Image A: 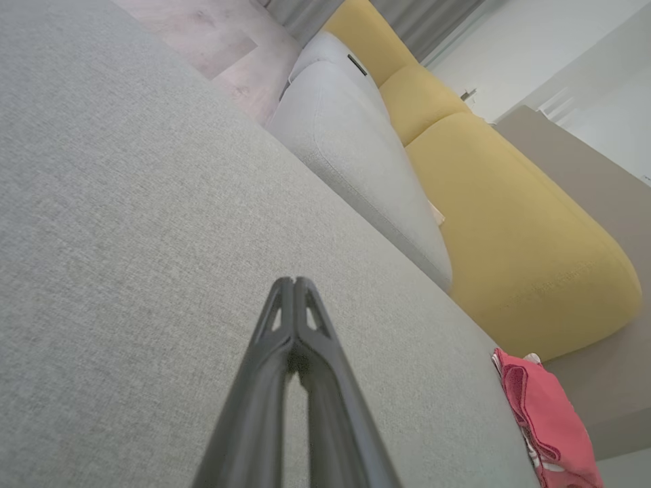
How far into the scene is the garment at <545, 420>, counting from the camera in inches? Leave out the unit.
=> 18.4
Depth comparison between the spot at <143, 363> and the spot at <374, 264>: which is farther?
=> spot at <374, 264>
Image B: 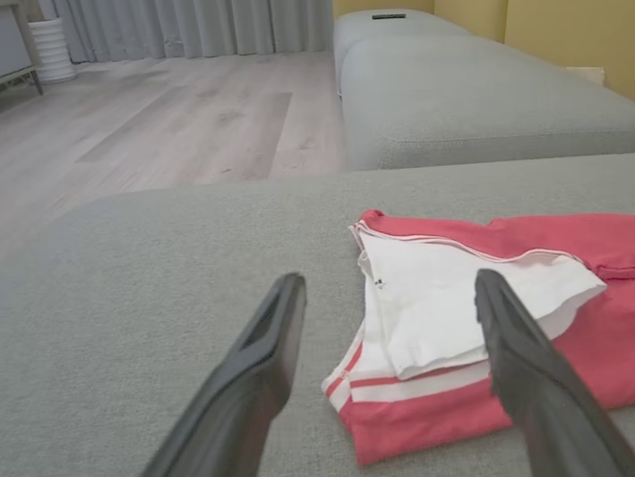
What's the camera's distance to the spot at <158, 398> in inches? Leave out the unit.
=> 10.0
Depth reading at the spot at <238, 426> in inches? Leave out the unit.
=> 2.7
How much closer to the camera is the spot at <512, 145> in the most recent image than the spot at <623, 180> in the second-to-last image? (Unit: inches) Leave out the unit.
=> 18.4
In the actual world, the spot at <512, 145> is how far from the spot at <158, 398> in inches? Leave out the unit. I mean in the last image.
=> 25.0
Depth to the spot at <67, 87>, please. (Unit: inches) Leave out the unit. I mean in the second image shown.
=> 117.4
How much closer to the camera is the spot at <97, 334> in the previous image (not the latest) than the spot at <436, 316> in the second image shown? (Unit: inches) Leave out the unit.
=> 3.9
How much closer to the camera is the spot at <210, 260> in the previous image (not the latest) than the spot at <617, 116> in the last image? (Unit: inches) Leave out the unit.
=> 18.9
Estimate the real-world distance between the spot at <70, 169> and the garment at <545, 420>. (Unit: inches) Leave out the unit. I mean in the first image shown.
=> 24.0
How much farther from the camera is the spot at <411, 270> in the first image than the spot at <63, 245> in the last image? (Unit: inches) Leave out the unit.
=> 3.0
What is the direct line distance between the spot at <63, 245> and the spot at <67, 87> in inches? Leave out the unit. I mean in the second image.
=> 119.2
